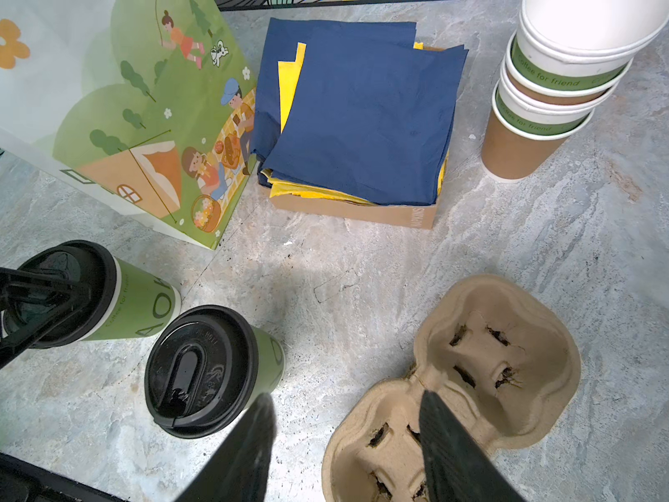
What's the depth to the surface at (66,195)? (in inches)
18.4 in

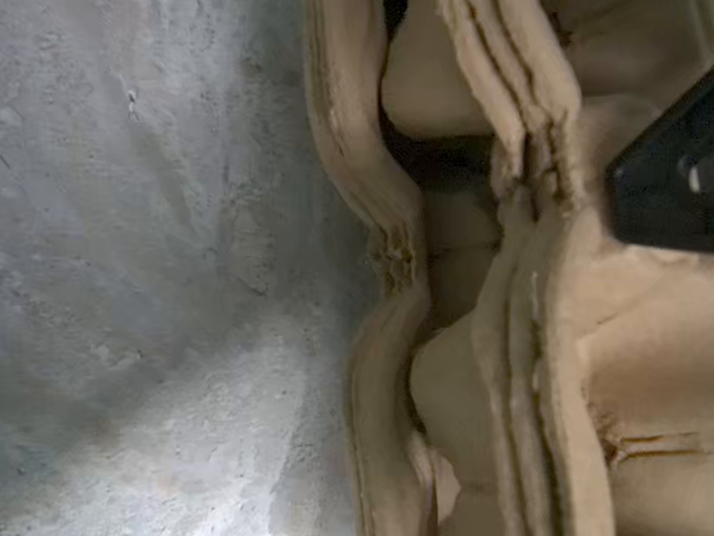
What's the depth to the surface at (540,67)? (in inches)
4.1 in

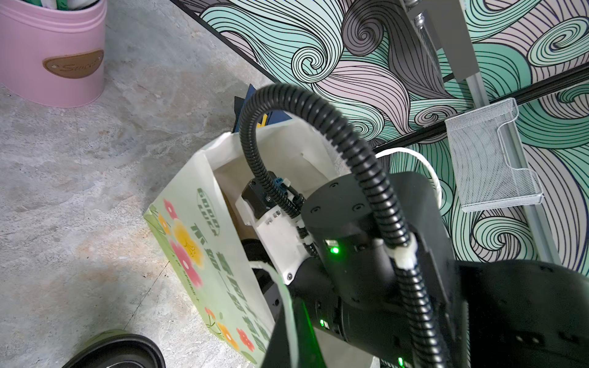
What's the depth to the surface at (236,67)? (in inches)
19.7 in

